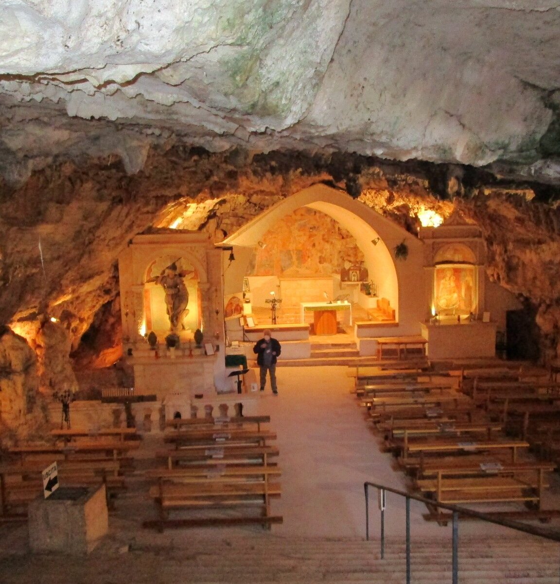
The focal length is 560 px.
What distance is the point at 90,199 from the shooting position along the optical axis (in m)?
11.4

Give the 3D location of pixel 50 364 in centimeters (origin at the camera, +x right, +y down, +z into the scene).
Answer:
(-531, 168, 1305)

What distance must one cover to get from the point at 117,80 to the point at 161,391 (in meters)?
11.0

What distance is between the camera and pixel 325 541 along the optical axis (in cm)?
712

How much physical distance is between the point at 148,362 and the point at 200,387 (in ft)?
4.63

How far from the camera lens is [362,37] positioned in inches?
171

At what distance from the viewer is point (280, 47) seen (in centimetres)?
375

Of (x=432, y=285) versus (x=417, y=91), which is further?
(x=432, y=285)

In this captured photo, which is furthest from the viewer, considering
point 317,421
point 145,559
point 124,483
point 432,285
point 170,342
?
point 432,285

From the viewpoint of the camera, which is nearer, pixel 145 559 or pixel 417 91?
pixel 417 91

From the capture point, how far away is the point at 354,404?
504 inches

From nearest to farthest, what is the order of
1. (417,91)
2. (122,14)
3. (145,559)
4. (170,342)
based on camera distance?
(122,14), (417,91), (145,559), (170,342)

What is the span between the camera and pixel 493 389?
12.5m

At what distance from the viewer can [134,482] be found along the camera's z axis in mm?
8961

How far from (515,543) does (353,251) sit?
632 inches

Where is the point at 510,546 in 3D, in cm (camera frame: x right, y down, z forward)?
(273, 301, 669)

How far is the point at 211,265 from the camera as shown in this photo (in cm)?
1478

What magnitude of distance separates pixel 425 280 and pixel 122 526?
12551mm

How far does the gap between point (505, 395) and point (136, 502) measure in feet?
25.2

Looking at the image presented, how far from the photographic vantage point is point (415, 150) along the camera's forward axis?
19.2 ft

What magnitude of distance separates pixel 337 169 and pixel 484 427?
20.8 ft

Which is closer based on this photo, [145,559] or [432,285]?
[145,559]

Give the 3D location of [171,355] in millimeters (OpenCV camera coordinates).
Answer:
(-2683, 1567, 13953)
